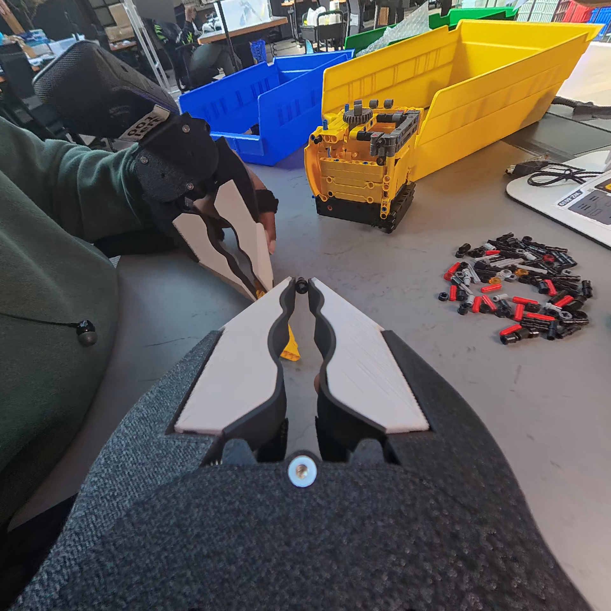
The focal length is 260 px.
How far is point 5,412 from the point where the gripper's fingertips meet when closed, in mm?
208

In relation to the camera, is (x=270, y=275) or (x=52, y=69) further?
(x=270, y=275)

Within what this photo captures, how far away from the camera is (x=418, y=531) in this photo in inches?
1.72

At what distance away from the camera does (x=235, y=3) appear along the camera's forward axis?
79.31 inches

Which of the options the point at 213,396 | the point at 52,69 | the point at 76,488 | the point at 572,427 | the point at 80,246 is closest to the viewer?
the point at 213,396

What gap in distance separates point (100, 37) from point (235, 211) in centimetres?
565.1

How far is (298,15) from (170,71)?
7.906ft

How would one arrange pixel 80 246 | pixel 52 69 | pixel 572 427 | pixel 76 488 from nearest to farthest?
pixel 52 69
pixel 572 427
pixel 76 488
pixel 80 246

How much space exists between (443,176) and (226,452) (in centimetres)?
41.4

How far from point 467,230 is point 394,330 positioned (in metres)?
0.155

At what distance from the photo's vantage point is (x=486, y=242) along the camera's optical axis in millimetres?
258

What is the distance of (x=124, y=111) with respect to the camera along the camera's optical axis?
0.152m

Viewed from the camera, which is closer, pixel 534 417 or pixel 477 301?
pixel 534 417

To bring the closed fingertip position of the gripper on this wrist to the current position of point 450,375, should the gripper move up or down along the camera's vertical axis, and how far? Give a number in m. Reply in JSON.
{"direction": "down", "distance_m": 0.064}

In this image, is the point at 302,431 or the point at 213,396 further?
the point at 302,431

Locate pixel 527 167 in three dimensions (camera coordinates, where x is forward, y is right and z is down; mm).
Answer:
(305, 264, -164)

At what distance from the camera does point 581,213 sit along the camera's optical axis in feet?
0.835

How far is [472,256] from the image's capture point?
247 millimetres

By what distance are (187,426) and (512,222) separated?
34.2 cm

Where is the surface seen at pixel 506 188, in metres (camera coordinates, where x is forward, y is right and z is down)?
(0.308, 0.241, -0.140)

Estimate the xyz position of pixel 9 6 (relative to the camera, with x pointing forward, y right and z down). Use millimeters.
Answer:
(3763, -4351, -4388)

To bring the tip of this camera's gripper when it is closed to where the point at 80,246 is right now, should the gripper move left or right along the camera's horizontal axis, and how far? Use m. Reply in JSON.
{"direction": "left", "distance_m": 0.247}

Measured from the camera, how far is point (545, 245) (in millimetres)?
236

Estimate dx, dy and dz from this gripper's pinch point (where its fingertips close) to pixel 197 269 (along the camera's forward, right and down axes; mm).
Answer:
(155, -129, -29)

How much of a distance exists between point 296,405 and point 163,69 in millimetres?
6493

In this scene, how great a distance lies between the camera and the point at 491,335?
19.6cm

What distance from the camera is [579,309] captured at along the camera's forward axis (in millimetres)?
198
